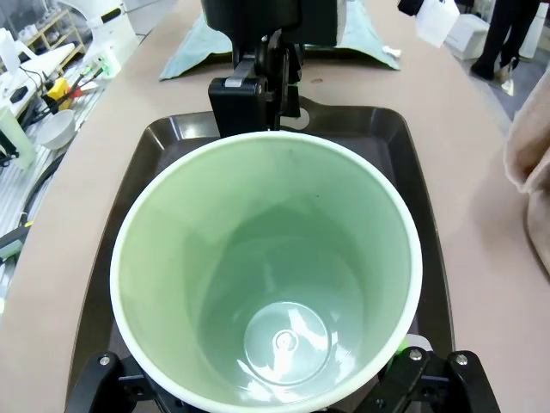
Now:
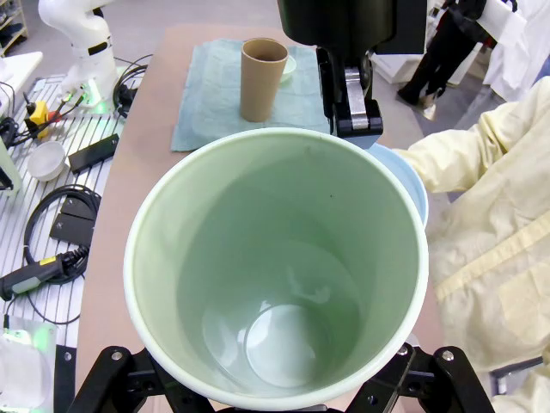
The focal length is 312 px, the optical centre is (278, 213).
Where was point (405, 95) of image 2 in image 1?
[478, 71]
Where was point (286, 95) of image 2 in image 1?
hidden
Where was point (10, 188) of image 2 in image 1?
[15, 155]
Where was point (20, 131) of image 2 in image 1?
[41, 109]
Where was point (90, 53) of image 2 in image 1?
[104, 21]
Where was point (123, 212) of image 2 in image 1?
[90, 147]
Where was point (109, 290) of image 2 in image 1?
[49, 233]
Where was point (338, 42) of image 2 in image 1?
moved
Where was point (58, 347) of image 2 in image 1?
hidden
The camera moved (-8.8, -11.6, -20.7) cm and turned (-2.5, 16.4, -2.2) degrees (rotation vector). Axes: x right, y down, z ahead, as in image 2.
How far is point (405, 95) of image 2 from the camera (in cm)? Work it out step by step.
Match in image 1: (478, 71)
Lens distortion: too large to triangulate
Estimated depth ≈ 229.7 cm
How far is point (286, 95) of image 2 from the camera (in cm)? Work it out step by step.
Match in image 1: hidden, so can't triangulate
Estimated depth ≈ 68.3 cm
